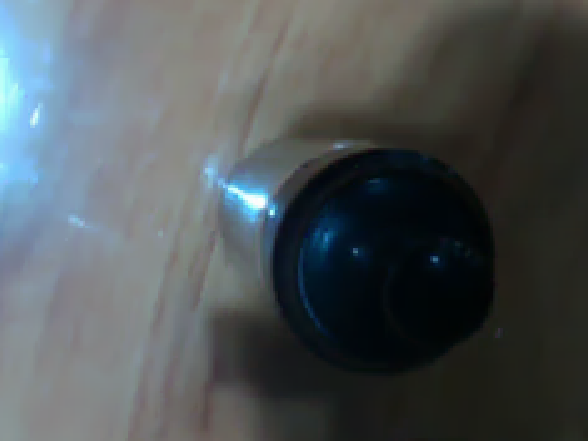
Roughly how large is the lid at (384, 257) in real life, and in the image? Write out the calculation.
True size ≈ 6.0 cm
Endpoints: (384, 151), (384, 372)
Apparent size = 372 − 151 = 221 px
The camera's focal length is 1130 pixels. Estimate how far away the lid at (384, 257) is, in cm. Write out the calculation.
Distance from the camera = focal length × true size ÷ apparent size = 1130 × 6.0 ÷ 221 = 30.7 cm
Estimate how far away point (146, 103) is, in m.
0.413
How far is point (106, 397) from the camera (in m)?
0.420
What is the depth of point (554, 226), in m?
0.440
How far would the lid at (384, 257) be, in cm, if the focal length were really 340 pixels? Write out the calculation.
Distance from the camera = focal length × true size ÷ apparent size = 340 × 6.0 ÷ 221 = 9.2 cm
